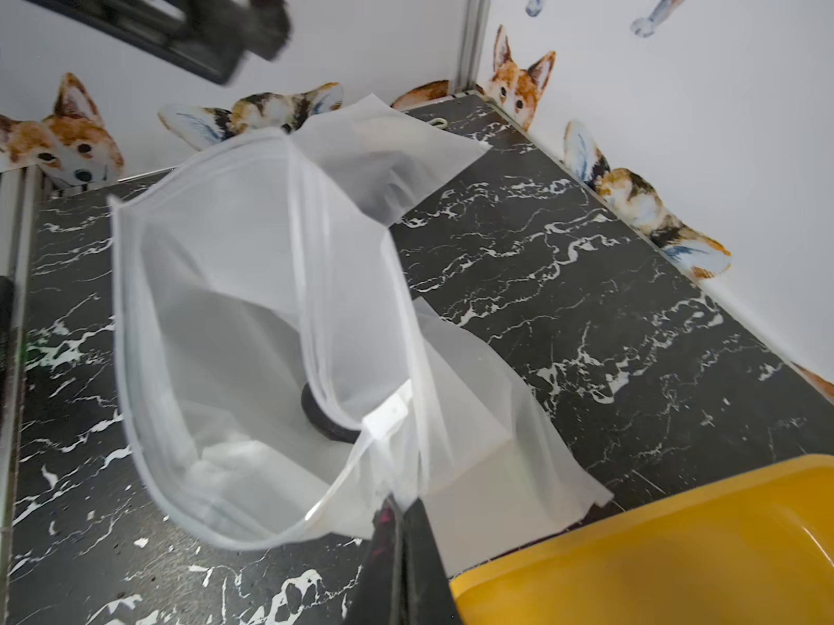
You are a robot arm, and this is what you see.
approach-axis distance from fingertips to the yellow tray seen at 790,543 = 11.2 centimeters
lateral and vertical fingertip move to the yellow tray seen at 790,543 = right: 30.2 centimeters, down: 18.4 centimeters
